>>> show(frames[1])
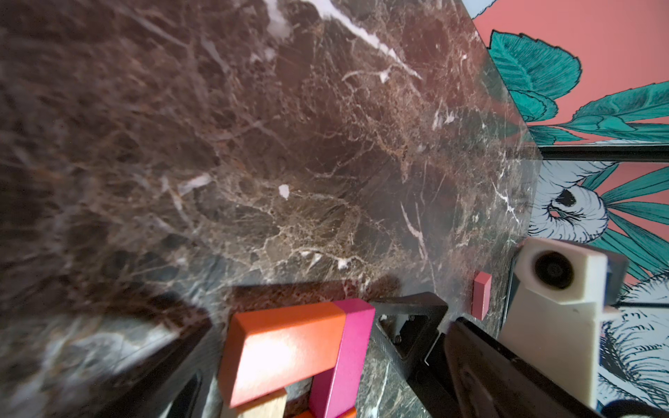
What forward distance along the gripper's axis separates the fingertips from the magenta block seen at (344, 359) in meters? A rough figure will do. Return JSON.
{"result_m": 0.02}

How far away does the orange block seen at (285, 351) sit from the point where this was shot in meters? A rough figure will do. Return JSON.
{"result_m": 0.11}

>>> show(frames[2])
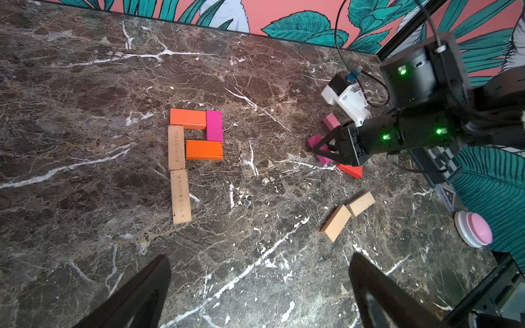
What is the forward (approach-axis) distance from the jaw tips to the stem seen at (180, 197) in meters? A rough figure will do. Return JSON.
{"result_m": 0.16}

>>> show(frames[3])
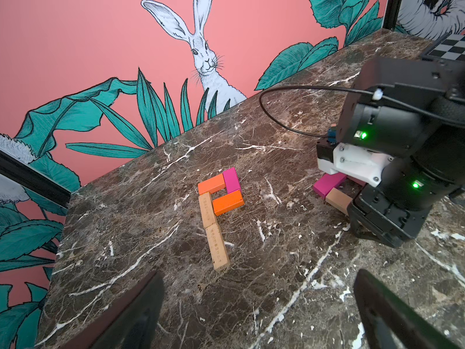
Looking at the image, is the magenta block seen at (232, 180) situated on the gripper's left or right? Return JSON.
{"result": "left"}

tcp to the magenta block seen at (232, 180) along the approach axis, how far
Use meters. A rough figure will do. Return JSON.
{"result_m": 0.30}

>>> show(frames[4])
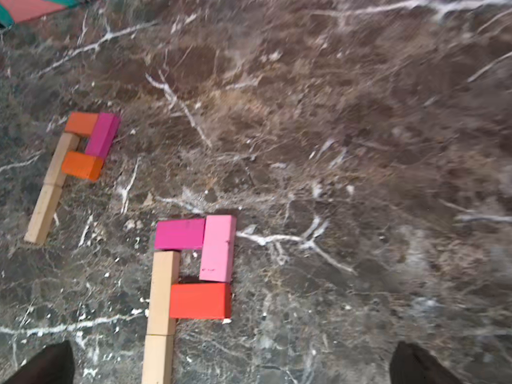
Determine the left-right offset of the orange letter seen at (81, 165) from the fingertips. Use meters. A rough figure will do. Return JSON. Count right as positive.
{"right_m": -0.20}

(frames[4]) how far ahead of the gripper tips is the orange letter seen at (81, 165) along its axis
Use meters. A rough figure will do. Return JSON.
{"result_m": 0.34}

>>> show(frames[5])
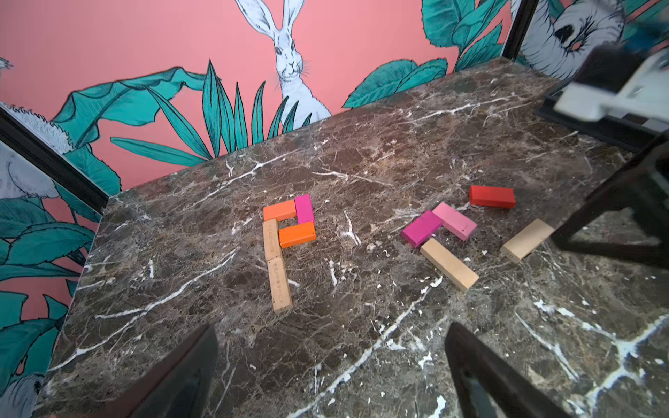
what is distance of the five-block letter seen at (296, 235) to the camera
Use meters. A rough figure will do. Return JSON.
{"result_m": 0.39}

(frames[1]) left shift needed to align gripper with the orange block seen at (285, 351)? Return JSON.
{"result": true}

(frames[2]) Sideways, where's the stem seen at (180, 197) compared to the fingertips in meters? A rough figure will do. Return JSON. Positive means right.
{"right_m": -0.12}

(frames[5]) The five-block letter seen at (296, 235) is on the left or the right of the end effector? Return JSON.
{"result": "left"}

